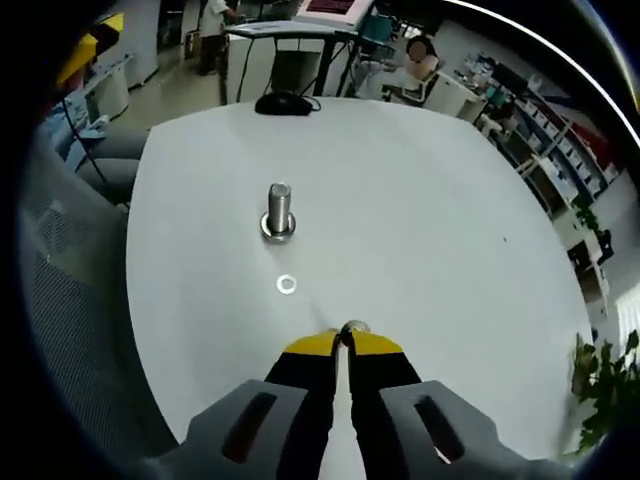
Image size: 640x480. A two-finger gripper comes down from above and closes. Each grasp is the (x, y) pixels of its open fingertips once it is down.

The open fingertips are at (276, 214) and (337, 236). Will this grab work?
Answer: No

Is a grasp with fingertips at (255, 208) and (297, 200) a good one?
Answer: Yes

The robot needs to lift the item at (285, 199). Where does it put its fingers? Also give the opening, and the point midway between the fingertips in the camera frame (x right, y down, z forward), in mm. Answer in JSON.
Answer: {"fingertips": [[257, 212], [300, 213]], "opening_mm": 41, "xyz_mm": [-54, -24, 189]}

